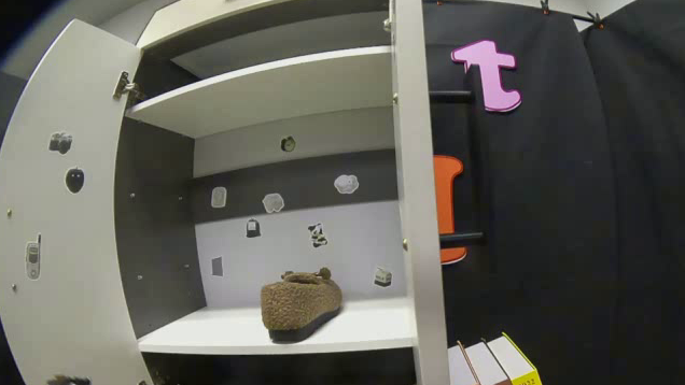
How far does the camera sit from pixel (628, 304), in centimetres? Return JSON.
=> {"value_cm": 73.8}
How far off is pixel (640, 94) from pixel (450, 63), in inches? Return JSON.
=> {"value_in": 25.0}
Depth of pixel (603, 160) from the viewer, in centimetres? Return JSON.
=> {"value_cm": 87.0}
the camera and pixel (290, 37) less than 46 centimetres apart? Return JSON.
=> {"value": false}
